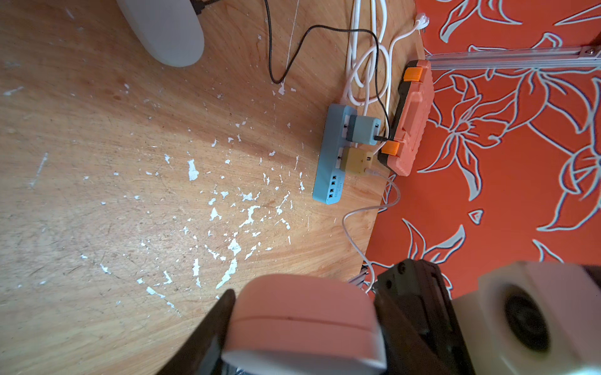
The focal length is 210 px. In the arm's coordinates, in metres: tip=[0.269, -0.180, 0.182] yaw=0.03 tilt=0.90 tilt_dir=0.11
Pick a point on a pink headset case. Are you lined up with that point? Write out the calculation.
Pink headset case: at (302, 321)
Where the gripper would land if it went straight down: (161, 194)
Error right in the image ~ -0.018 m, after correcting for the viewing angle (in raw pixels, the point is right of the landing spot)
Error up in the image ~ 0.021 m, after correcting for the viewing angle (in raw pixels, the point is below the landing spot)
Image right, in the arm's axes = (cos(yaw), sin(yaw)) = (cos(0.03), sin(0.03)) = (1.000, 0.030)
Image up, in the arm's axes = (-sin(yaw), cos(yaw)) = (-0.030, 1.000)
Move = error right * image right + error up * image up = -0.018 * (1.000, 0.030) + 0.021 * (-0.030, 1.000) = (-0.019, 0.020) m
New position = tip + move = (0.269, -0.180) + (-0.019, 0.020) = (0.250, -0.160) m
Distance to move = sqrt((-0.019)**2 + 0.020**2) = 0.028 m
Lined up (within 0.02 m)? 0.028 >= 0.02, so no
